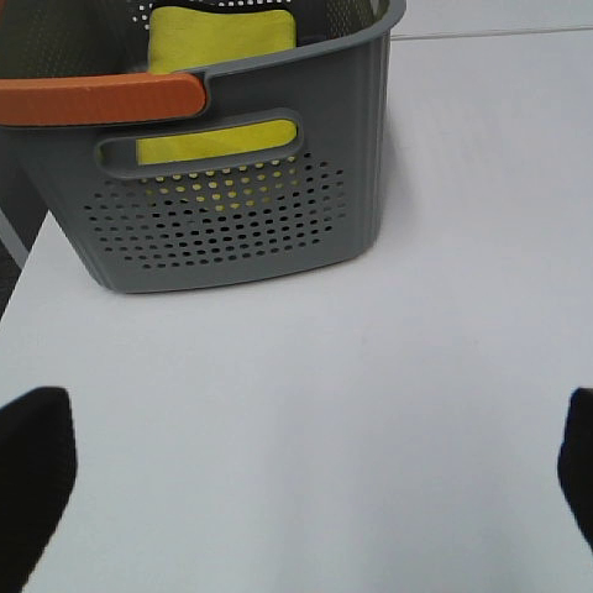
In the camera picture, the jaws need to travel toward the orange handle located at column 64, row 93 by going up.
Compared with the fingertips, the orange handle located at column 64, row 93 sits off to the side by 13 cm to the left.
The orange handle located at column 64, row 93 lies ahead of the gripper tips, along the gripper axis, by 22 cm.
